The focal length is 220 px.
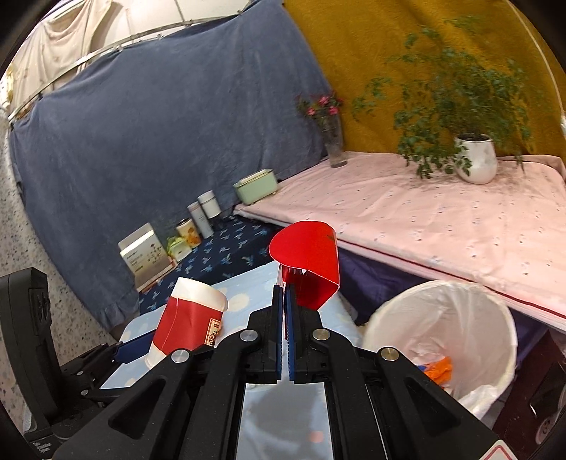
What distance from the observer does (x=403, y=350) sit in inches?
15.04

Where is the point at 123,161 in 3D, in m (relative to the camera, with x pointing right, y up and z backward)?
(-0.749, 0.357, -0.770)

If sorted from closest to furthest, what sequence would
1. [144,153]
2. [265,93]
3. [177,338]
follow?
[177,338] < [144,153] < [265,93]

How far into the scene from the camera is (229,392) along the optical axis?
0.170 ft

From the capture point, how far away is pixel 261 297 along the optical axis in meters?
0.492

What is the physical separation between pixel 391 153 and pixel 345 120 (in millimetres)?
312

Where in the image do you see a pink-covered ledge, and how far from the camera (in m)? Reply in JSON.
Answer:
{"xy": [424, 219], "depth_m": 0.442}

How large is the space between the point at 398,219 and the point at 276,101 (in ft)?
3.115

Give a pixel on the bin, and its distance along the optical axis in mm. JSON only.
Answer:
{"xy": [445, 339], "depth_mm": 335}

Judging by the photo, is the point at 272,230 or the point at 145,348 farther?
the point at 272,230

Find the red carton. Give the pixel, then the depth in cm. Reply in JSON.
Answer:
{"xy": [307, 262], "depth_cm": 13.4}

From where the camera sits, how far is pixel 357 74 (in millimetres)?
770

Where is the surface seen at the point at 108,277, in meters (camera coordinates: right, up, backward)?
(-0.866, -0.197, -0.807)

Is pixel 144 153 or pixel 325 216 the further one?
pixel 144 153

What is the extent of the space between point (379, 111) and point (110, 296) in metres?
1.604

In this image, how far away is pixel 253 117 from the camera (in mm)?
1030

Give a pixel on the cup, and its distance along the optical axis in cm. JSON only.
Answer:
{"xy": [189, 322], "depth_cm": 14.3}

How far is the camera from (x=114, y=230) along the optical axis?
827mm

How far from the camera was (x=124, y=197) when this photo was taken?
82.5cm

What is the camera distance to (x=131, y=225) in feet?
2.911

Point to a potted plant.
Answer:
(474, 159)

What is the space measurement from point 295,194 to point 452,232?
2.208ft
